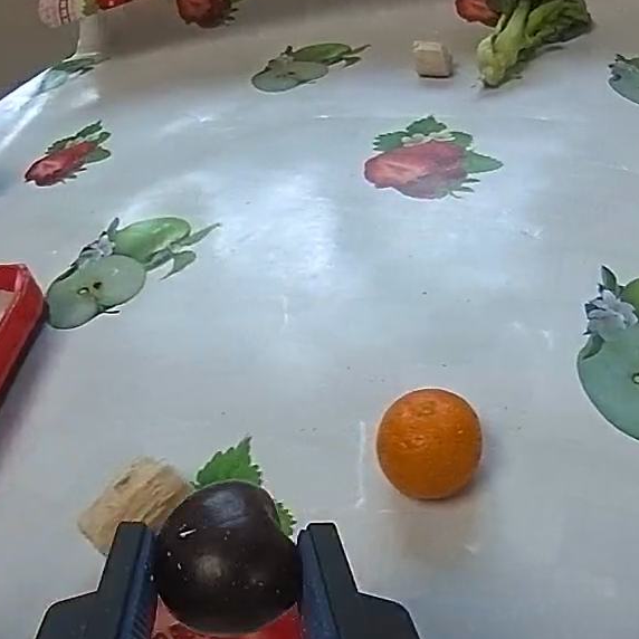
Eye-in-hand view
The orange near x=429, y=436 measures 0.033 m across.
